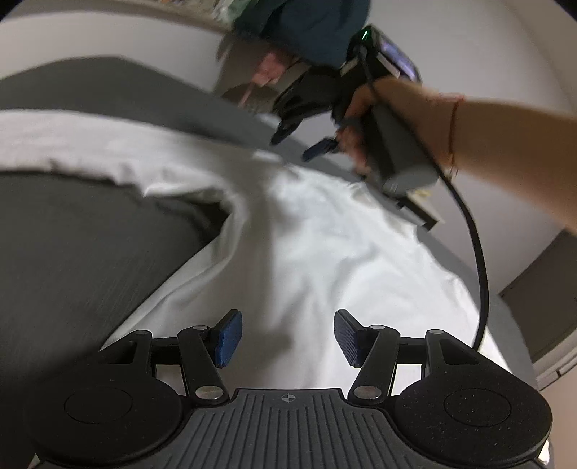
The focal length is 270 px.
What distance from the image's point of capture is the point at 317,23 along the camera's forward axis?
2.659 feet

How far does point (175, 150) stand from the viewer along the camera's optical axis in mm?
244

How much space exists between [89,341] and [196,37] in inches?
40.09

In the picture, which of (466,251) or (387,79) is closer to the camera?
(387,79)

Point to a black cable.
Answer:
(479,259)

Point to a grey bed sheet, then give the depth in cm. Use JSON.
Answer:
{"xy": [72, 245], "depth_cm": 12.3}

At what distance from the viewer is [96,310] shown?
4.37 inches

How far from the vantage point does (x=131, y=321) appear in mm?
118

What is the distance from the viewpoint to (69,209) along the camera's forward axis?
13.6 cm

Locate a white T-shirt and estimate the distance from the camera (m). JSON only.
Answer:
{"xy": [307, 245], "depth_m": 0.245}

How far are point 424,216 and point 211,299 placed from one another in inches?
51.47

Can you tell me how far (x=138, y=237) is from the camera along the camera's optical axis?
0.519 feet

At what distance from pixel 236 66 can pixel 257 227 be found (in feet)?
4.359

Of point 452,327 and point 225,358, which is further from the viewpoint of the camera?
point 452,327

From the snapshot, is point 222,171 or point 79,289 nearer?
point 79,289

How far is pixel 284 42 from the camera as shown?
34.44 inches

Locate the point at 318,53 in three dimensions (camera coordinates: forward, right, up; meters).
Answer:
(0.926, 0.134, 0.811)

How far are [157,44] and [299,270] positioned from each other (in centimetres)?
77.4

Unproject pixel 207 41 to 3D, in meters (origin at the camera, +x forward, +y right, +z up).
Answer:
(0.799, -0.313, 0.798)

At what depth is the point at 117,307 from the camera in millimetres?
120
